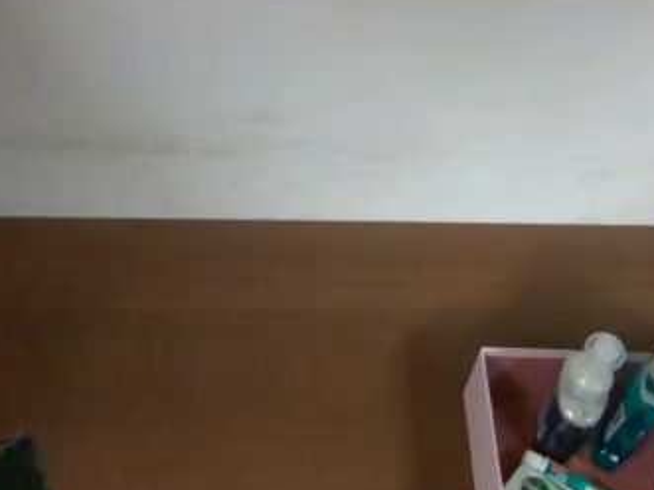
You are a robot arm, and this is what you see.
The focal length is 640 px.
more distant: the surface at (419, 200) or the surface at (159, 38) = surface at (419, 200)
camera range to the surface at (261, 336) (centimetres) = 75.9
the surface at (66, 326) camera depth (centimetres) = 76.4
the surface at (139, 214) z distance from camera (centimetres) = 88.1
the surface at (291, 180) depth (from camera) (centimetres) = 83.4
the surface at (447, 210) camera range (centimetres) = 87.2
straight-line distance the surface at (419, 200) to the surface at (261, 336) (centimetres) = 28.0
